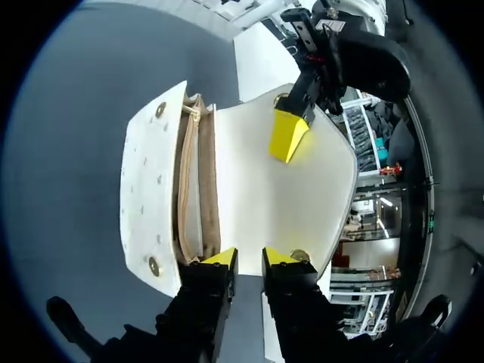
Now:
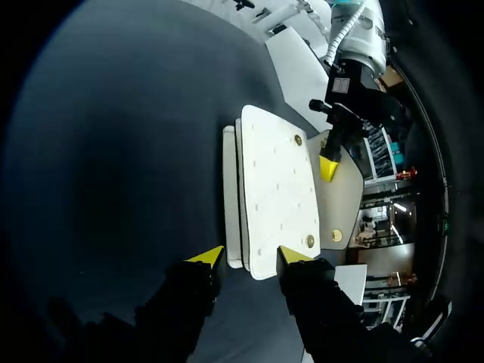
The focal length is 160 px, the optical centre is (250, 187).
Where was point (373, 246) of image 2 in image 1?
[358, 239]
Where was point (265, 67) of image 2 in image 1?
[222, 67]
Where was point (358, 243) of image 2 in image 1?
[342, 236]
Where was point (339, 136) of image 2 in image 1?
moved
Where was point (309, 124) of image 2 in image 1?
hidden
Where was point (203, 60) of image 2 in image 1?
[150, 74]
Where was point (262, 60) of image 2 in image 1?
[221, 61]
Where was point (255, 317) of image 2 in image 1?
hidden
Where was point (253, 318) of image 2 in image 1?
hidden
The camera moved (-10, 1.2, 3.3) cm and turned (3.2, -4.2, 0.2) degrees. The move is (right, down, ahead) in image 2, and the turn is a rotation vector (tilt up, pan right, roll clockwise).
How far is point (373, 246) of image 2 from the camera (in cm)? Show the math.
In image 1: (358, 239)
Lens distortion: too large to triangulate
Depth ≈ 290.5 cm
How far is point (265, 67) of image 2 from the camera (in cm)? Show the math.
In image 1: (222, 67)
Lens distortion: too large to triangulate
Depth ≈ 37.7 cm
